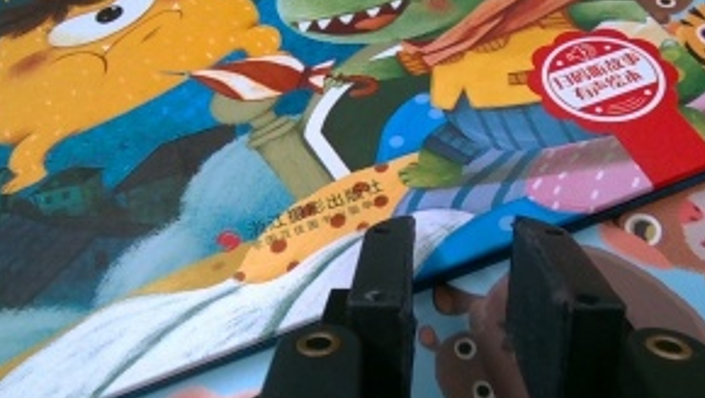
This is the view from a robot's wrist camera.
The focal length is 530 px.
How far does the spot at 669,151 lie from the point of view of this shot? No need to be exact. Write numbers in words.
One hundred twenty-one millimetres
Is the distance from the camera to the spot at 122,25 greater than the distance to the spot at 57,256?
Yes
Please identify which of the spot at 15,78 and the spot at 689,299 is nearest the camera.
The spot at 689,299
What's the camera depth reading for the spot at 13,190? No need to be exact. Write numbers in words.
One hundred thirty-five millimetres
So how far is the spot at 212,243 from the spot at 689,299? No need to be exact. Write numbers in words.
One hundred millimetres
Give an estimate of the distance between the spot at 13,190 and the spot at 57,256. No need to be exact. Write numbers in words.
Thirty millimetres
